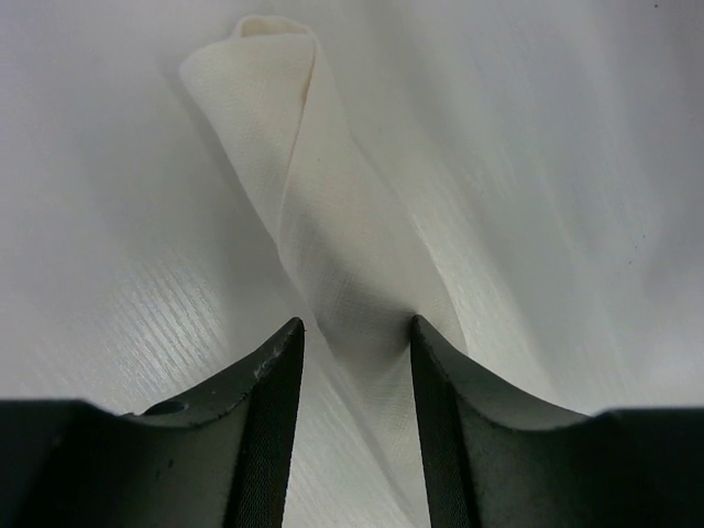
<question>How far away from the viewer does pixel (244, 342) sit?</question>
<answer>0.16 meters.</answer>
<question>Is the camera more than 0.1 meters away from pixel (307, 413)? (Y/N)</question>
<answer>Y.</answer>
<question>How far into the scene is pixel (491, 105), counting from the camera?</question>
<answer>0.17 meters.</answer>
